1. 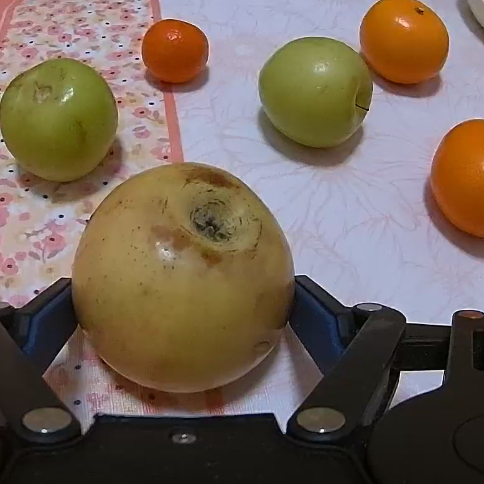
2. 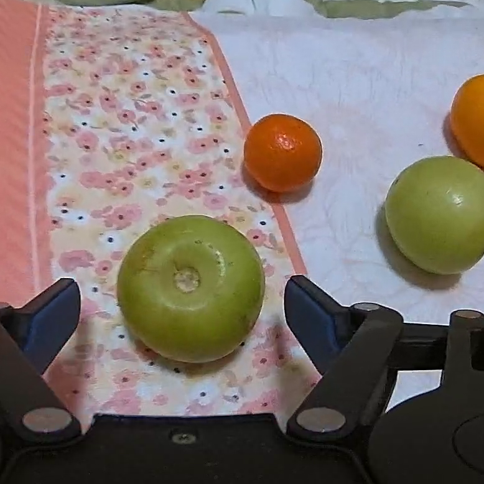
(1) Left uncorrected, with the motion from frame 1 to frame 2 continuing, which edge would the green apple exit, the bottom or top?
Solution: bottom
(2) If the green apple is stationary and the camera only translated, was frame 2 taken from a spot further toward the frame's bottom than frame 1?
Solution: no
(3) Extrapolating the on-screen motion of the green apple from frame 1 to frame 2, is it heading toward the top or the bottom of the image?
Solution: the bottom
